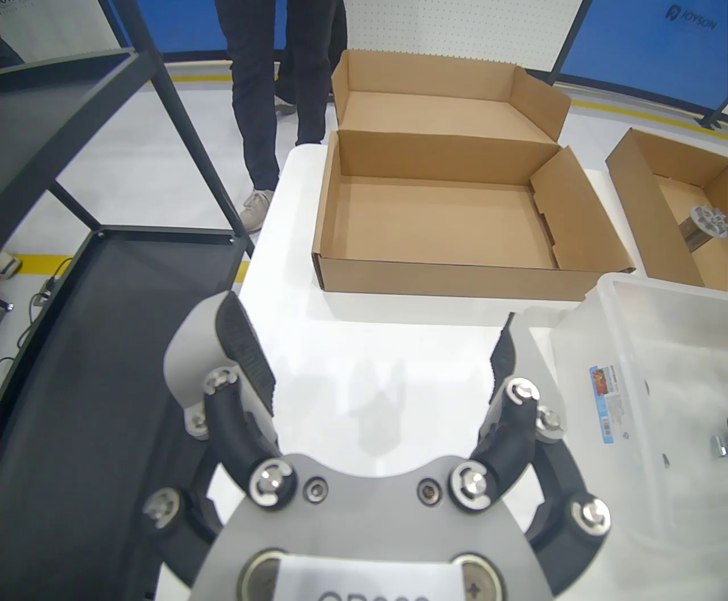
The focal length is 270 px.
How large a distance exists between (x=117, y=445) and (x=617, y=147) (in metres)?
0.940

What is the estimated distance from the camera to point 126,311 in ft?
1.701

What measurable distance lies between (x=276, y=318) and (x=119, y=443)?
14.92 inches

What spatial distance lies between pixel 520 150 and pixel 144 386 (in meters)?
0.694

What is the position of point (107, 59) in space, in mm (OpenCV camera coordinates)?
(-304, -293, 288)

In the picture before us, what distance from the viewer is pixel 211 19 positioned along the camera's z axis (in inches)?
53.90

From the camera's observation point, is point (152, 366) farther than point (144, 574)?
Yes

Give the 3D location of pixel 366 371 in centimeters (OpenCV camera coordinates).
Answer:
(0.7, 6.6, 26.6)

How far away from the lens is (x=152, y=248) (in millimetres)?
591

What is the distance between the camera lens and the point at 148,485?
38.1 centimetres

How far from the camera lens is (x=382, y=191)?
1.260 feet

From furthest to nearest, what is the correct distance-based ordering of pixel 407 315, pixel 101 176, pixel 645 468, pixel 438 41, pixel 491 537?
pixel 438 41 > pixel 101 176 > pixel 407 315 > pixel 645 468 > pixel 491 537

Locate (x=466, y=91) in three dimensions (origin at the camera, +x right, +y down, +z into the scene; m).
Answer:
(0.188, -0.375, 0.462)

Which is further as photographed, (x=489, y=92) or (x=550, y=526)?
(x=489, y=92)

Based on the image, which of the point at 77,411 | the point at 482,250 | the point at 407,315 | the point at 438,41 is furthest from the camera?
the point at 438,41

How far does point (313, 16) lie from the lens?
80.6 centimetres

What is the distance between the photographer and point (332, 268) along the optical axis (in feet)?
0.866

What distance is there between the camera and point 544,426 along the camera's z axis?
0.249 feet

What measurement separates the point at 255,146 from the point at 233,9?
1.188 ft

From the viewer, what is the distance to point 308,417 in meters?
0.245

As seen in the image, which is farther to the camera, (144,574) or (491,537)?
(144,574)

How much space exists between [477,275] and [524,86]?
1.347 feet

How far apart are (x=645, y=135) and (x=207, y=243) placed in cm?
83.4
